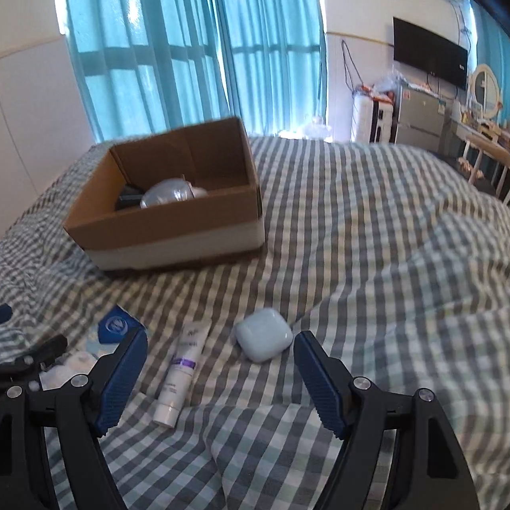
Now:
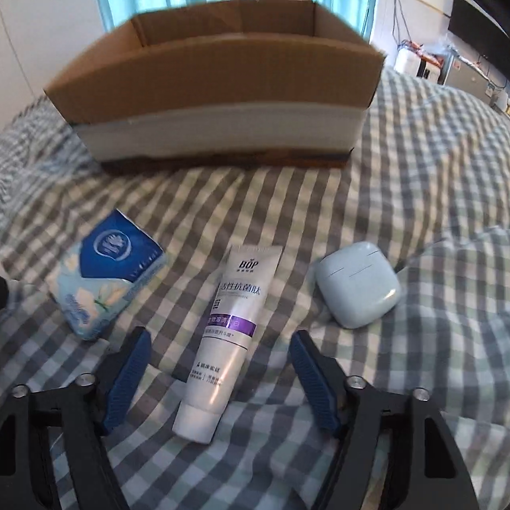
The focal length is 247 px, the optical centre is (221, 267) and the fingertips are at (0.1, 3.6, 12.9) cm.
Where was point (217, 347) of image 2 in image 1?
[174, 374]
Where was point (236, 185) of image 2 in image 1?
[189, 282]
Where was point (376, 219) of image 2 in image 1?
[278, 291]
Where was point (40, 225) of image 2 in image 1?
[67, 312]
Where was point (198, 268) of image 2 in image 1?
[168, 337]
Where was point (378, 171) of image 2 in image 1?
[286, 253]
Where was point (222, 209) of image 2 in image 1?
[180, 299]
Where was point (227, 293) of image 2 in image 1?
[180, 348]
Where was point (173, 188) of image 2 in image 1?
[150, 288]
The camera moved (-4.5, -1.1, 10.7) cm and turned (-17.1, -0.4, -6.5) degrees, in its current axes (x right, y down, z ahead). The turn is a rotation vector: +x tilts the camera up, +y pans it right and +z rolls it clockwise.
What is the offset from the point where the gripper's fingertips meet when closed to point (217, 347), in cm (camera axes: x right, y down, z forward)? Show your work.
Match in image 1: (174, 374)
Lens distortion: too large to triangulate
Depth by eye ≈ 11.5 cm
Right of the camera = (x - centre x) * depth / focal length = (217 - 221) * 11.5 / 247 = -0.2 cm
Down from the camera = (y - centre y) * depth / focal length = (347 - 267) * 11.5 / 247 = 3.7 cm
Offset = (right, down, depth) - fingertips = (-0.2, 3.7, 11.5) - (0.1, 3.6, 12.9) = (-0.3, 0.1, -1.4) cm
Would the fingertips close on that exact spot? yes
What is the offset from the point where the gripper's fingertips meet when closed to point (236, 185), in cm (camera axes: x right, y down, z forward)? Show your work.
Match in image 1: (189, 282)
Lens distortion: small
Without the rotation = (189, 282) rotated by (17.1, 0.4, 6.5) degrees = (193, 204)
Disparity in x = 193 - 236 = -43 px
Pixels from centre = 193 - 221 = -28 px
Depth = (focal length * move right - pixels from centre * move ahead) / disparity = (247 * (-4.5) - (-28) * 10.7) / (-43) = (-1111.5 - (-299.6)) / (-43) = -811.9 / (-43) = 18.9 cm
Right of the camera ≈ 1.2 cm
Down from the camera ≈ -6.5 cm
Offset = (right, down, depth) - fingertips = (1.2, -6.5, 18.9) - (0.1, 3.6, 12.9) = (1.1, -10.1, 6.0) cm
Would the fingertips close on that exact spot? no
